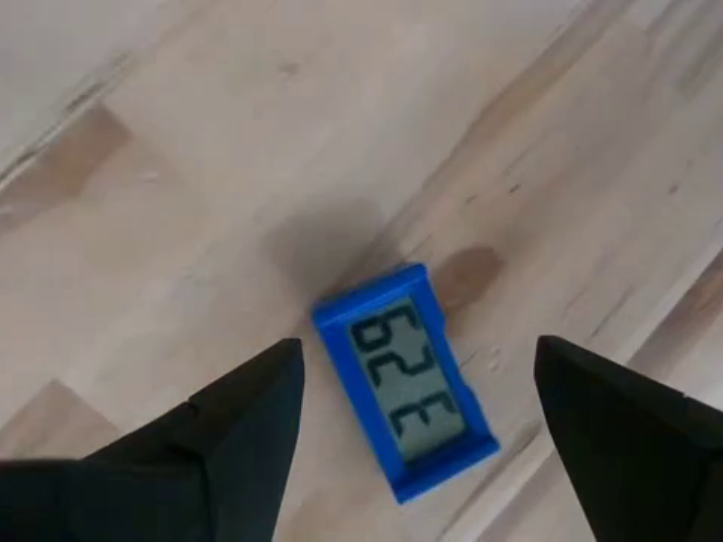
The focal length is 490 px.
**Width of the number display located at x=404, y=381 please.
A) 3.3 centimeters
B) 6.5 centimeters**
A

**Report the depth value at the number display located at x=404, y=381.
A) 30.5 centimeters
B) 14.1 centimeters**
B

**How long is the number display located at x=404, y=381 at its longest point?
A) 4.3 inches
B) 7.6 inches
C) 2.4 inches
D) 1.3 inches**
C

